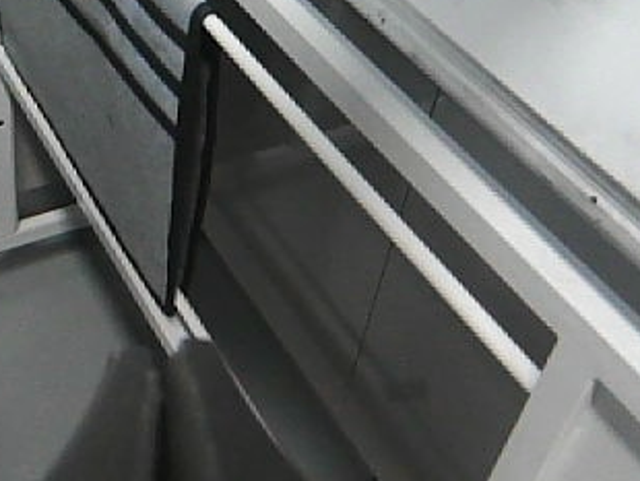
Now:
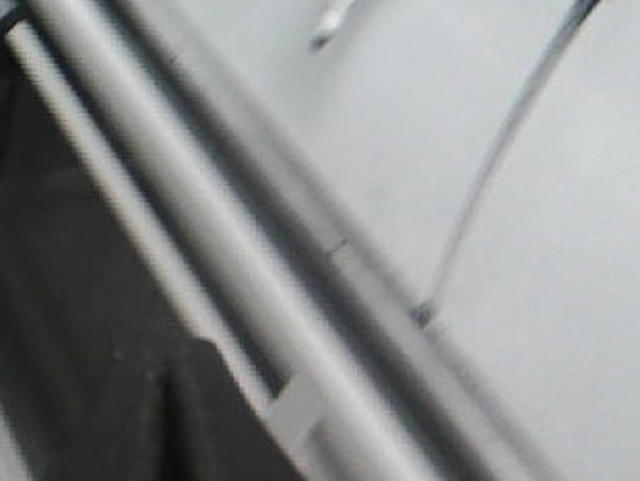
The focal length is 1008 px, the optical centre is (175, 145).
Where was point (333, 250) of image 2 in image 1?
[588, 202]
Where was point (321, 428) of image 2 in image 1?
[600, 390]
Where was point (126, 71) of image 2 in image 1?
[327, 44]
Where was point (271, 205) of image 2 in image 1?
[503, 163]
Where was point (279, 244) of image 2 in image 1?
[518, 203]
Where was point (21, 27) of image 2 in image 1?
[215, 16]
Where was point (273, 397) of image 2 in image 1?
[534, 362]
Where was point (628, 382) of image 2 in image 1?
out of view
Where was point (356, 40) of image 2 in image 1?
out of view
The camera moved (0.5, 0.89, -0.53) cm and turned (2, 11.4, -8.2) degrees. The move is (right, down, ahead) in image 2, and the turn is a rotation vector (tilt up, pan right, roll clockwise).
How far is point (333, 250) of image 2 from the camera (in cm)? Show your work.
Same point in image 1: (588, 202)
Lens distortion: small
Corrected for the turn = (588, 202) rotated by (-2, -11.4, 8.2) degrees = (356, 275)
Parallax in y = 275 - 250 = 25 px
Pixels from centre = 275 - 145 = 130 px
Depth = (focal length * move down - pixels from centre * move ahead) / parallax = (1008 * 0.89 - 130 * (-0.53)) / 25 = (897.12 - (-68.9)) / 25 = 966.02 / 25 = 38.6 cm
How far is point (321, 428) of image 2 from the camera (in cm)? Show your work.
Same point in image 1: (600, 390)
Lens distortion: small
Corrected for the turn = (600, 390) rotated by (-2, -11.4, 8.2) degrees = (344, 454)
Parallax in y = 454 - 428 = 26 px
Pixels from centre = 454 - 145 = 309 px
Depth = (focal length * move down - pixels from centre * move ahead) / parallax = (1008 * 0.89 - 309 * (-0.53)) / 26 = (897.12 - (-163.77)) / 26 = 1060.89 / 26 = 40.8 cm
